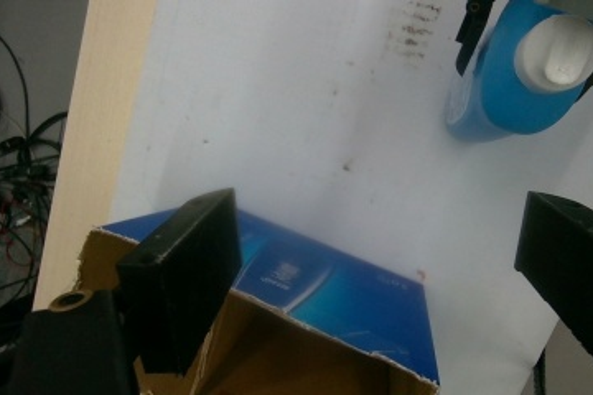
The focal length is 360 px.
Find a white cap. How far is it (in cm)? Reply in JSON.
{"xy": [557, 55], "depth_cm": 15.1}
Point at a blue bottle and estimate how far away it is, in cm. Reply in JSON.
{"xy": [511, 97], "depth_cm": 18.1}
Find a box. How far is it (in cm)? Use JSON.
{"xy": [322, 326], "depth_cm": 22.8}
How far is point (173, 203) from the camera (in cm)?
40.2
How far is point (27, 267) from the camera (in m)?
1.216
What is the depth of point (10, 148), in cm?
115.4
